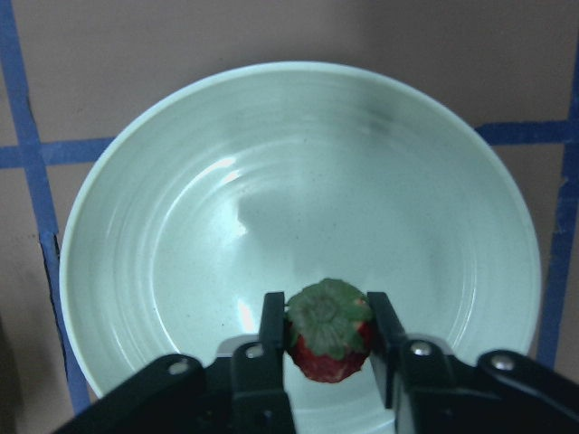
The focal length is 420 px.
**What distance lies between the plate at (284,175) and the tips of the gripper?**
62 mm

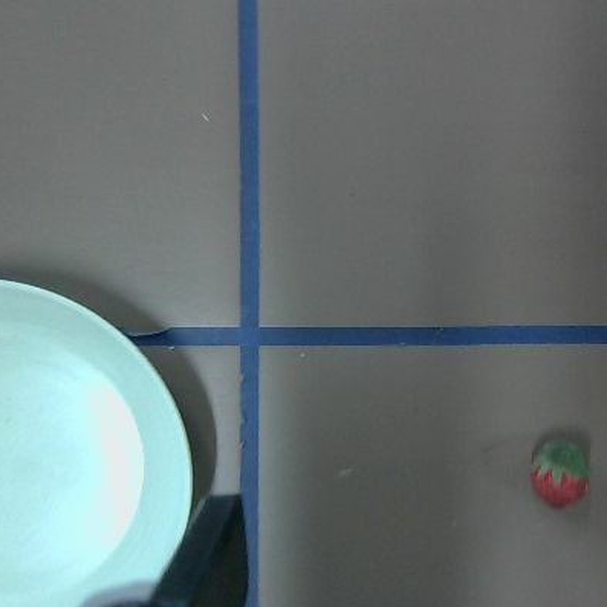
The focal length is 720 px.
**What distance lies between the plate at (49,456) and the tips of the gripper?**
289 mm

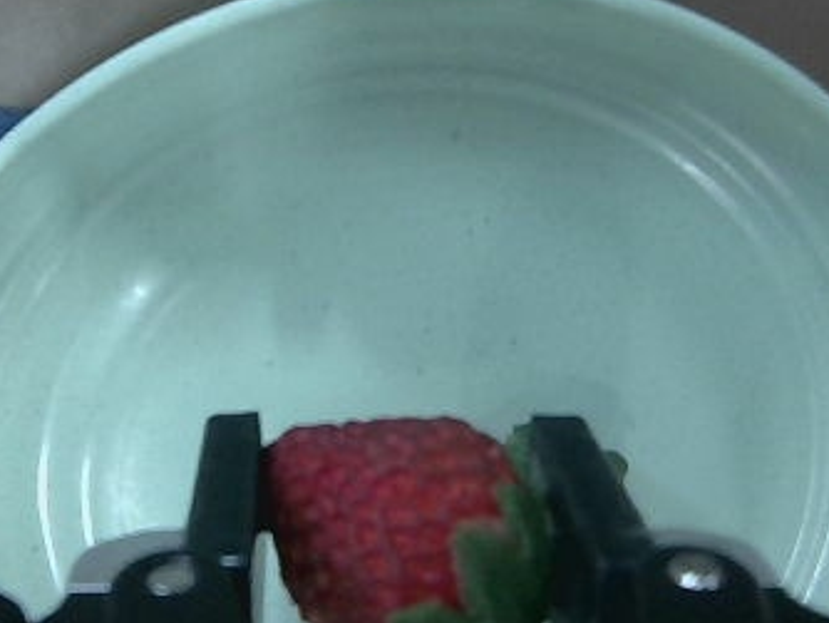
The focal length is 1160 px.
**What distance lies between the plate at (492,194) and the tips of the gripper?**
59 mm

